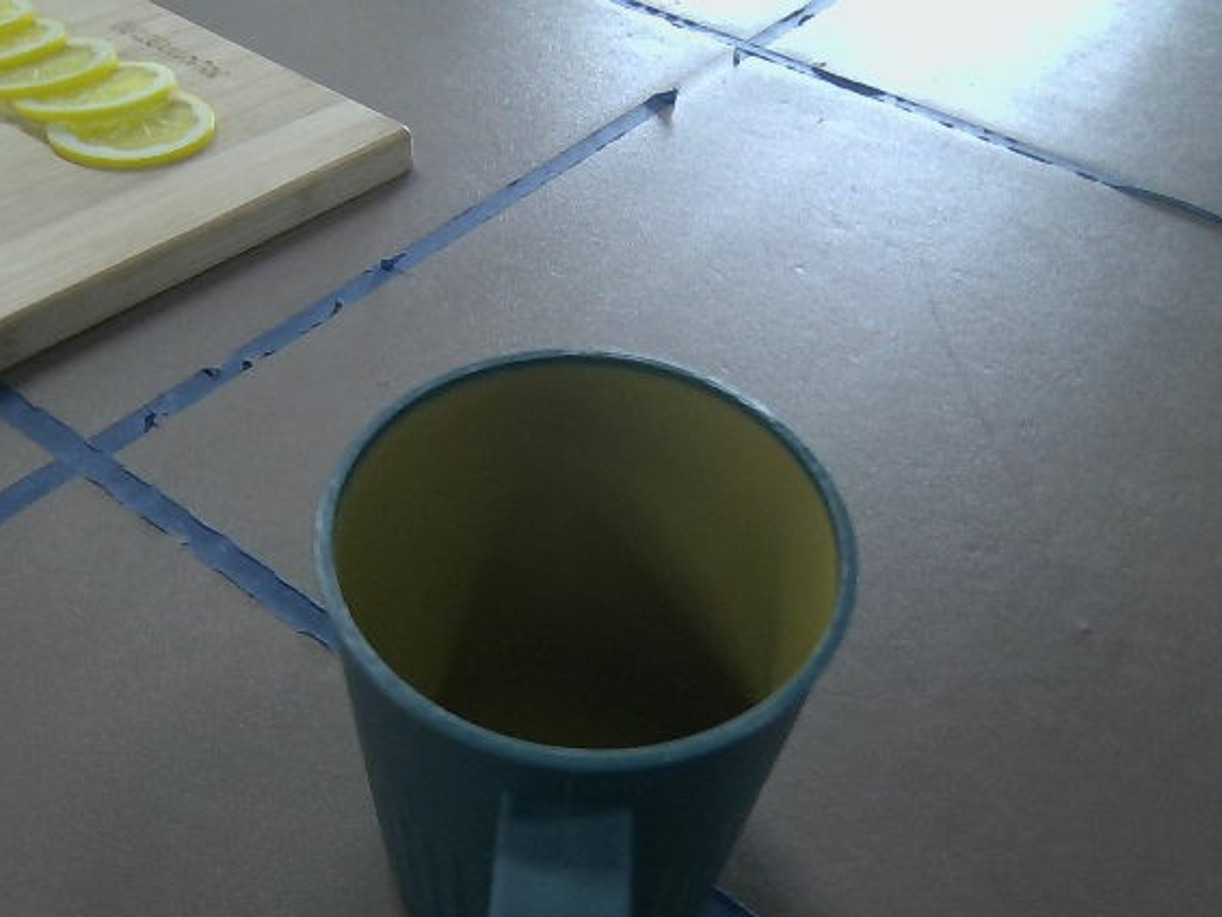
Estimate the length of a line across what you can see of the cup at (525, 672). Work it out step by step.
Physical span ≈ 11.5 cm
Opposite edges: (406, 903), (684, 370)
Apparent span = √((684 − 406)² + (903 − 370)²) = 601 px
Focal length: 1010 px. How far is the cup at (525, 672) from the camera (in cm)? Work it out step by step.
Distance = focal length × physical span ÷ apparent span = 1010 × 11.5 ÷ 601 = 19.3 cm
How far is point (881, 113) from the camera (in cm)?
47.4
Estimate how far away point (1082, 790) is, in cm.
23.7
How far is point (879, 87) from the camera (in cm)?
49.5
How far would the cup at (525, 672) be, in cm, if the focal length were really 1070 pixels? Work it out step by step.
Distance = focal length × physical span ÷ apparent span = 1070 × 11.5 ÷ 601 = 20.5 cm
